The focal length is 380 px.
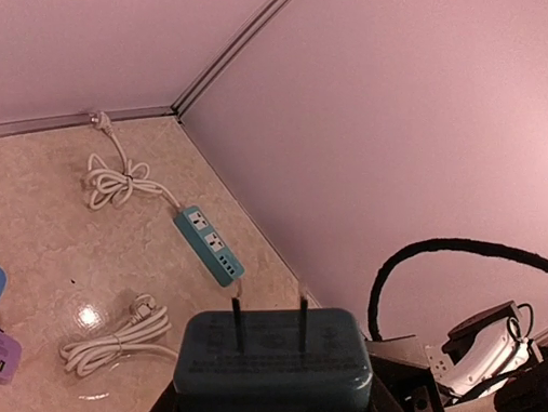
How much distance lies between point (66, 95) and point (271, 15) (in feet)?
1.635

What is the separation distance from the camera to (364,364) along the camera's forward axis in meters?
0.073

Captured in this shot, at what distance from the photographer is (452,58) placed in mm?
700

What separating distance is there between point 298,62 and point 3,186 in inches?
25.98

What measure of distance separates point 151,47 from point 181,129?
0.266m

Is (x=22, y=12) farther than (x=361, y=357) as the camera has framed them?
Yes

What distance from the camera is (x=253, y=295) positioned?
733 mm

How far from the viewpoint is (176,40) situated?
0.700m

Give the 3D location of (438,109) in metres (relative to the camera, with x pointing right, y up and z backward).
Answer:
(0.347, 0.202, -0.739)

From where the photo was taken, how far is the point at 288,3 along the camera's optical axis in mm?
807

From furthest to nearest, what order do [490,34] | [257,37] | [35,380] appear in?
[257,37] → [490,34] → [35,380]

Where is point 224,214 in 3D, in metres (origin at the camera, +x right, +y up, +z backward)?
(-0.108, -0.019, -0.823)

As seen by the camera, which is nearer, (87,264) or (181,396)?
(181,396)

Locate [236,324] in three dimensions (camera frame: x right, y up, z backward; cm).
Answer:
(-0.8, -2.6, -8.2)

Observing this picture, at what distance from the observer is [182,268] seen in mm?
640

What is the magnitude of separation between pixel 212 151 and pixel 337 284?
1.533 ft

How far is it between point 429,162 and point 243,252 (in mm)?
442

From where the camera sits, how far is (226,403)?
70 mm

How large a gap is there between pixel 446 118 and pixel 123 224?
66.4cm

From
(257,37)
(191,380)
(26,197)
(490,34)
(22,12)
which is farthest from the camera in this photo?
(257,37)

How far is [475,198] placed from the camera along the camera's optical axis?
750 mm

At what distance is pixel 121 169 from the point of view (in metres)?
0.669
